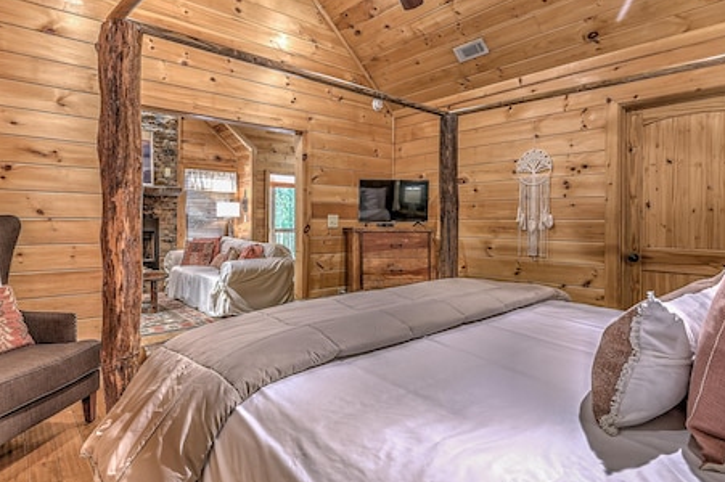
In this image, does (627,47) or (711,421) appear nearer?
(711,421)

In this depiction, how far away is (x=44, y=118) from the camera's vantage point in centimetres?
286

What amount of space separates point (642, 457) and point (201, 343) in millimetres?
1123

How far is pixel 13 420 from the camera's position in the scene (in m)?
1.97

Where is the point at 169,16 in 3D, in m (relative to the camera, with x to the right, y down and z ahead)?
(-1.57, -1.82, 3.39)

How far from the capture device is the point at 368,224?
458 cm

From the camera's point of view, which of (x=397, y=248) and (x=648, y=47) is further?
(x=397, y=248)

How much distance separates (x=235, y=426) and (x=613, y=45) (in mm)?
3772

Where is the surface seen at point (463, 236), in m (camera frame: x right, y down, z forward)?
(1.02, -0.05, 4.46)

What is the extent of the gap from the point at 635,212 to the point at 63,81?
171 inches

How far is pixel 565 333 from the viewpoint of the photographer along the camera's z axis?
5.45 feet

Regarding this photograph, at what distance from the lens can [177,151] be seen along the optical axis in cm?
751

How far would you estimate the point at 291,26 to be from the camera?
411cm

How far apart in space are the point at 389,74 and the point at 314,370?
4.12m

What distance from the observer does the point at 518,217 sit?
13.1ft

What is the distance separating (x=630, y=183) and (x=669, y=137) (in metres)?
0.42

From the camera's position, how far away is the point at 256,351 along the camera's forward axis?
3.98ft

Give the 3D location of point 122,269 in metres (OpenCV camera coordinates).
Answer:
(-0.91, 0.10, 1.62)

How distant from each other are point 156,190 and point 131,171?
592 cm

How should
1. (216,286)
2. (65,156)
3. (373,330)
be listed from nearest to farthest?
(373,330) < (65,156) < (216,286)

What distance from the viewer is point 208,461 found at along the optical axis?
1074mm

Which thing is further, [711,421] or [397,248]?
[397,248]

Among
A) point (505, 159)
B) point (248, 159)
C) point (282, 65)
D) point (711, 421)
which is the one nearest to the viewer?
point (711, 421)
